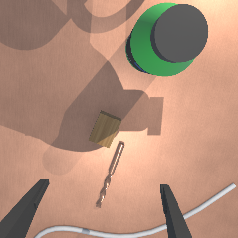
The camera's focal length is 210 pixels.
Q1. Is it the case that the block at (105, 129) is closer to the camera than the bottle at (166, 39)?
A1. No

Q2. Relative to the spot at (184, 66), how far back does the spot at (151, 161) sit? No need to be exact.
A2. 11cm

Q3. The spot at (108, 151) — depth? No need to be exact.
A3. 25cm

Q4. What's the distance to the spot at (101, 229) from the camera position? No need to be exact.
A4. 27cm

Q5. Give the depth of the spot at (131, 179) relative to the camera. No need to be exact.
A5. 26cm

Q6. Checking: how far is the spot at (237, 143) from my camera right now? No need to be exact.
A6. 25cm

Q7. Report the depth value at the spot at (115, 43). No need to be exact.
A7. 22cm

